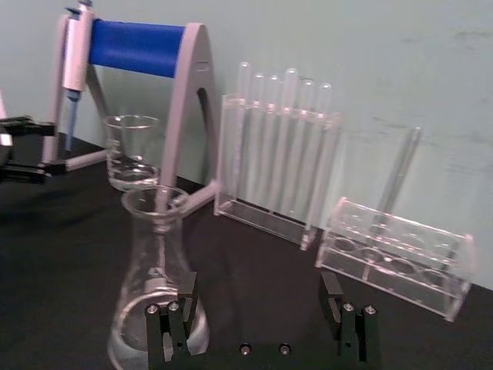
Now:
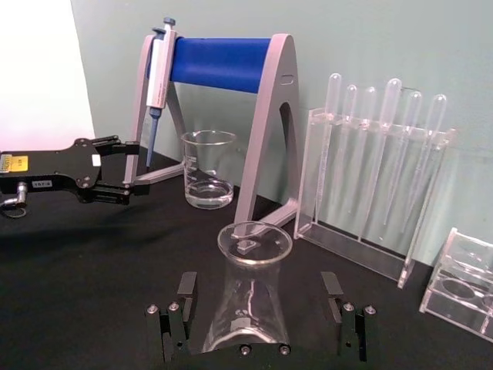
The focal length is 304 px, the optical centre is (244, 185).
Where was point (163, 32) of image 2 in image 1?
[79, 12]
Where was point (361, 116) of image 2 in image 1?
[267, 101]
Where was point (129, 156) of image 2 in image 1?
[45, 138]
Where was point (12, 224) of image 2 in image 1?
out of view
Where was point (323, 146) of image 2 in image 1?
[238, 128]
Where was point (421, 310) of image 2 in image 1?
[317, 265]
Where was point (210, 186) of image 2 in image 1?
[136, 170]
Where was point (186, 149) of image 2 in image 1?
[109, 133]
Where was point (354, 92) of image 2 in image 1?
[261, 79]
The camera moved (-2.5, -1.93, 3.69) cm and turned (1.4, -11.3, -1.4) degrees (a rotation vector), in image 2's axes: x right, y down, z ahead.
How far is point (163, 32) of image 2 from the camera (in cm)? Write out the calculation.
Match in image 1: (79, 12)
Lens distortion: small
With the camera's turn undone = (79, 12) rotated by (-1.4, 11.3, 1.4) degrees = (155, 32)
Parallax in x = 155 - 163 = -8 px, too small to triangulate
Estimated depth ≈ 45.9 cm
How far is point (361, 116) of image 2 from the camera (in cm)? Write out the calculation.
Match in image 1: (267, 101)
Lens distortion: small
With the camera's turn undone = (267, 101) rotated by (-1.4, 11.3, 1.4) degrees = (331, 107)
Parallax in x = 331 - 361 = -30 px
Pixels from centre = 331 - 244 = 87 px
Depth = (focal length × move right - pixels from centre × move ahead) / parallax = (304 × (-2.5) - 87 × 3.69) / (-30) = (-760 - 321.03) / (-30) = -1081.03 / (-30) = 36.0 cm
